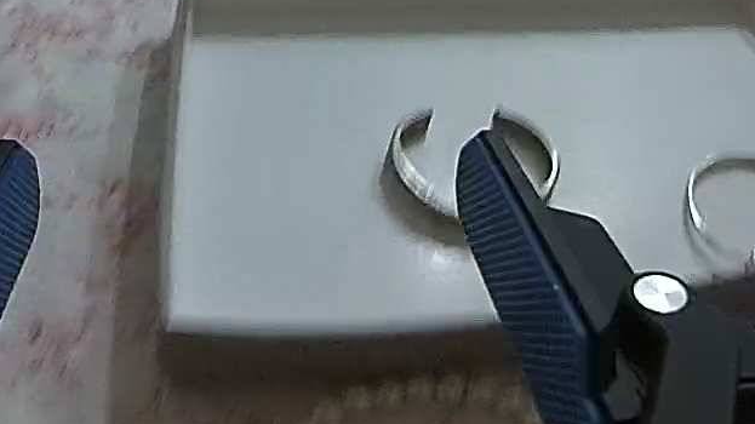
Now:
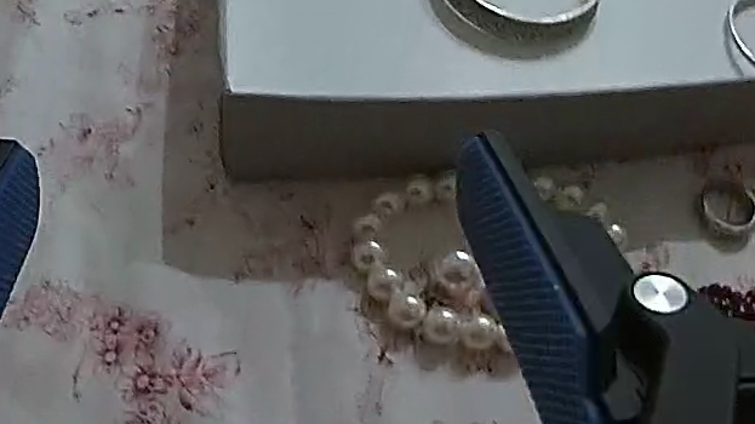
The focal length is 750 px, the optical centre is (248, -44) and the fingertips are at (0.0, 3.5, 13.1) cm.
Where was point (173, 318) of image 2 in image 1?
out of view
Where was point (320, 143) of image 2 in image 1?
[260, 363]
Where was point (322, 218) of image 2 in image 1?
out of view
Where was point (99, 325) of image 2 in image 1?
out of view
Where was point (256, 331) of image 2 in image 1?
out of view
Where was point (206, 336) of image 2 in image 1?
out of view
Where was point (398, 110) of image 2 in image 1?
[335, 338]
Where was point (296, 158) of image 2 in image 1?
[239, 367]
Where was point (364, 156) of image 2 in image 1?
[305, 367]
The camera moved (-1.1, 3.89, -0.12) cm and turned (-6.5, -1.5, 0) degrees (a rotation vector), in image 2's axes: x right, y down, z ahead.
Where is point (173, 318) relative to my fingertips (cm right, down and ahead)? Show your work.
Match in image 1: out of view, so can't triangulate
Estimated depth ~ 16.7 cm
Right of the camera ~ -1.8 cm
Down from the camera ~ 8.8 cm
From the fingertips = (right, down, depth) - fingertips = (-1.8, 8.8, 16.7) - (0.0, 3.5, 13.1) = (-1.8, 5.3, 3.6) cm
Between the fingers? no
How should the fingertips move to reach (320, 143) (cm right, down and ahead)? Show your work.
Match in image 1: (260, 363)
Lens distortion: too large to triangulate
Estimated depth ~ 19.2 cm
Right of the camera = (x - centre x) * depth / focal length = (320 - 248) * 19.2 / 750 = 1.8 cm
Down from the camera = (y - centre y) * depth / focal length = (143 - (-44)) * 19.2 / 750 = 4.8 cm
From the fingertips = (right, down, depth) - fingertips = (1.8, 4.8, 19.2) - (0.0, 3.5, 13.1) = (1.8, 1.3, 6.1) cm
Between the fingers? no
